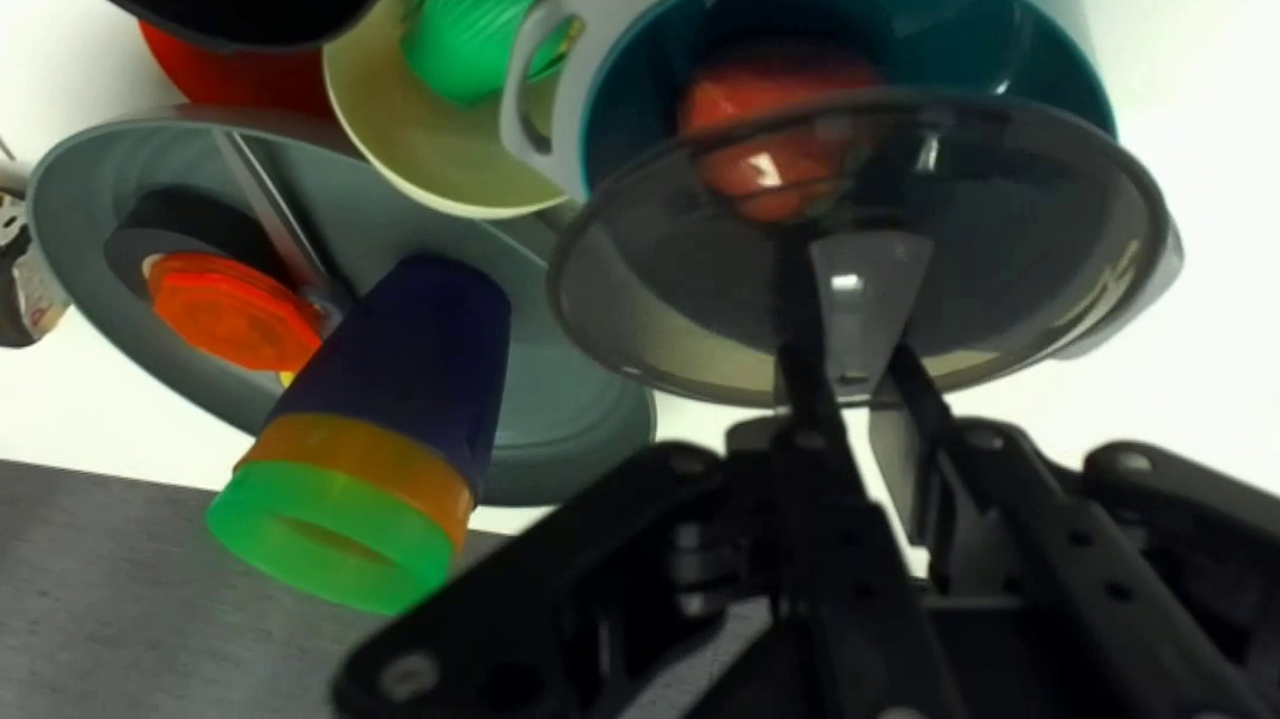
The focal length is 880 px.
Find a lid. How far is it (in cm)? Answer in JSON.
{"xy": [683, 281], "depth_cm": 16.9}
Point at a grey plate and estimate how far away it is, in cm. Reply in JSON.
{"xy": [576, 416], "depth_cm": 39.0}
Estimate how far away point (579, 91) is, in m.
0.178
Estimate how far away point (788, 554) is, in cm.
9.7
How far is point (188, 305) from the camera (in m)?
0.346
